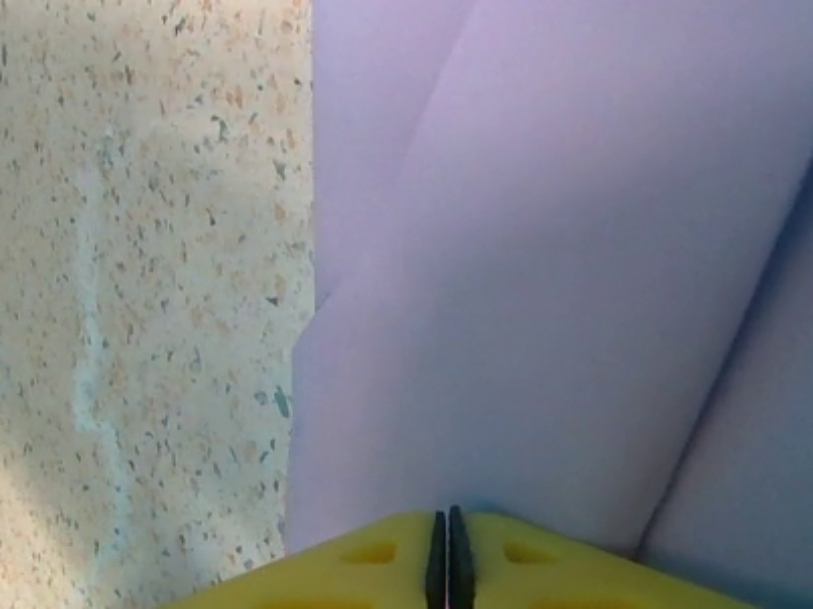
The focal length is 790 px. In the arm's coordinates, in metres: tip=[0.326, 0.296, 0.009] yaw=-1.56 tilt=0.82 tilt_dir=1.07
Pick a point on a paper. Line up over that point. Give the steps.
Paper: pixel (513, 349)
Going straight down, the gripper lands at: (479, 537)
Offset right in the picture ≈ 0.010 m
Offset up in the picture ≈ 0.025 m
Picture right, in the arm's axes = (cos(yaw), sin(yaw)) = (cos(-1.56), sin(-1.56)) = (0.011, -1.000)
Picture up, in the arm's axes = (-sin(yaw), cos(yaw)) = (1.000, 0.011)
Move = offset right × picture right + offset up × picture up = 0.010 × (0.011, -1.000) + 0.025 × (1.000, 0.011) = (0.025, -0.010) m
Goal = tip + move = (0.326, 0.296) + (0.025, -0.010) = (0.351, 0.286) m
Distance to move = √(0.025² + (-0.010)²) = 0.027 m
Lined up before moving (within 0.02 m)? 0.027 ≥ 0.02, so no
